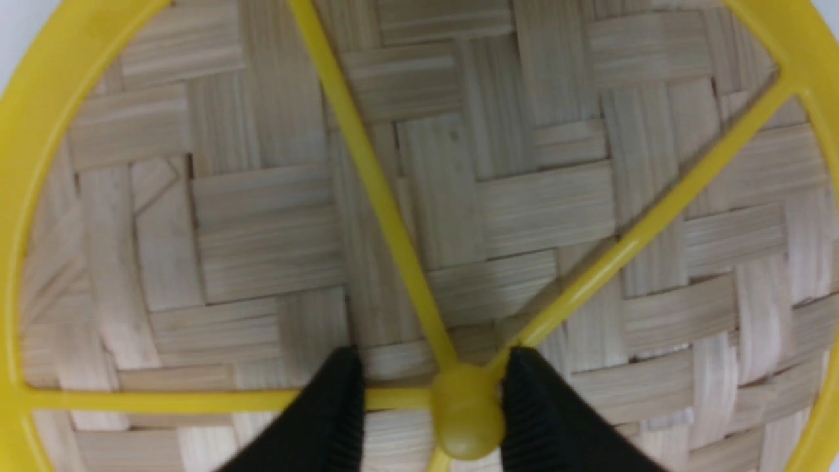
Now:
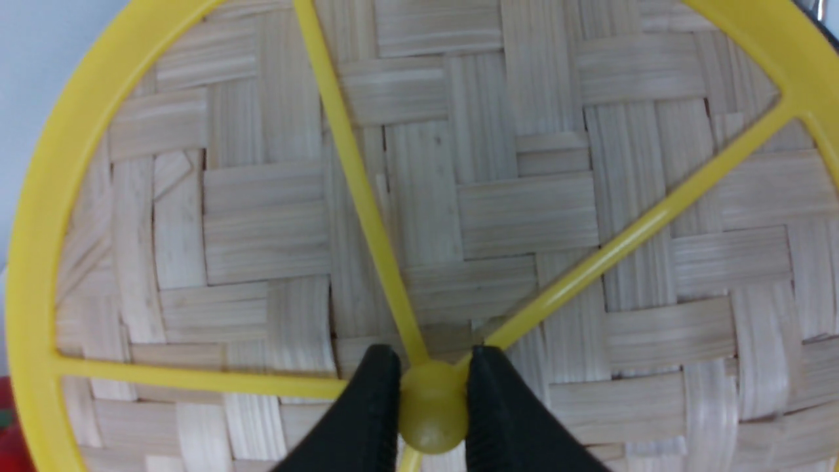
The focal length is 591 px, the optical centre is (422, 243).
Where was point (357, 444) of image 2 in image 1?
on the gripper
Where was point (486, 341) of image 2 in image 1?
moved
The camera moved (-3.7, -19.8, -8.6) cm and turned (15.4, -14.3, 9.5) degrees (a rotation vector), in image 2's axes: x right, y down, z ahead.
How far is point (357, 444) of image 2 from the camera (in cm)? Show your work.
Same point in image 1: it moves with the camera, so can't triangulate
Depth ≈ 8.0 cm
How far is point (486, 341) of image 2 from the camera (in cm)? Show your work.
Same point in image 1: it moved, so can't triangulate
Depth ≈ 11.1 cm
